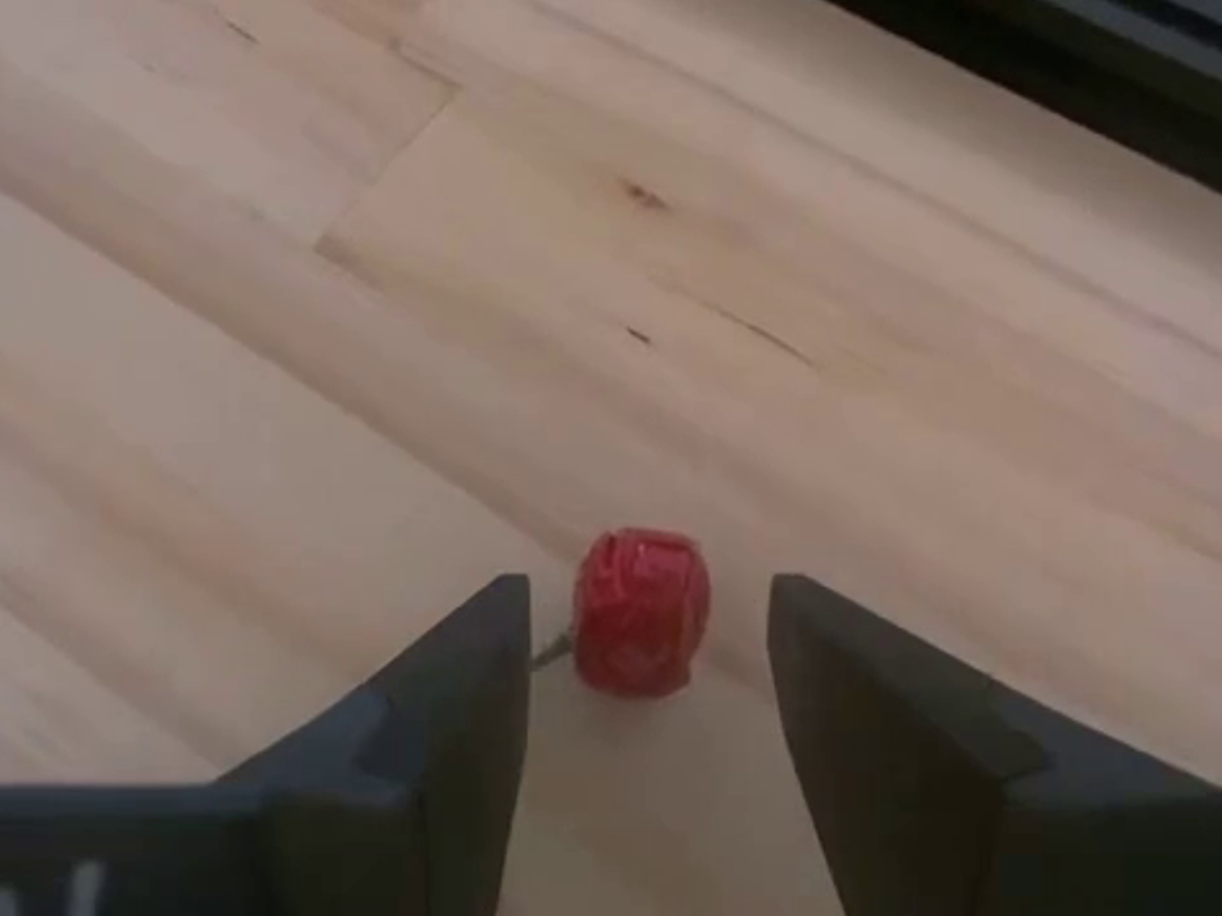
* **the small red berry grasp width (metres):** 0.020
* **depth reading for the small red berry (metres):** 0.116
